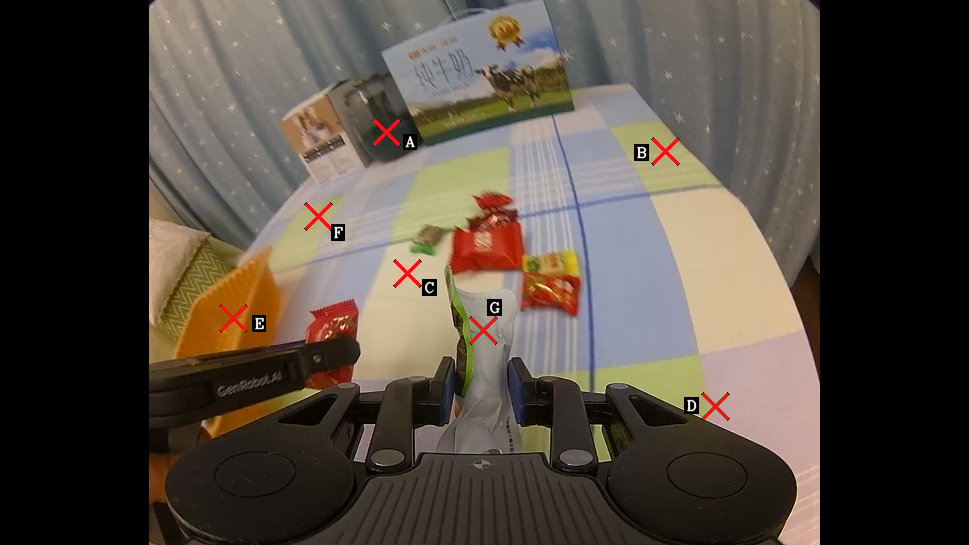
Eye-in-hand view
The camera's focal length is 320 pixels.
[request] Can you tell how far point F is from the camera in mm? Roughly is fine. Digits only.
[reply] 522
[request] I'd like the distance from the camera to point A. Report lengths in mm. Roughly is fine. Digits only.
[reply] 534
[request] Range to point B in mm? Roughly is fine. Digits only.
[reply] 328
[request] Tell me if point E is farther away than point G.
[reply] yes
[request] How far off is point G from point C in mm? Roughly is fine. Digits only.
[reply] 204
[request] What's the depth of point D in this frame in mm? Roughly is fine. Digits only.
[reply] 149
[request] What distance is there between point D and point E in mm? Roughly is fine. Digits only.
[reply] 594
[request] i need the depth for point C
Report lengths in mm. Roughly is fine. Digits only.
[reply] 328
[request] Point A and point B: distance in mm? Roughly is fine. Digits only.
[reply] 461
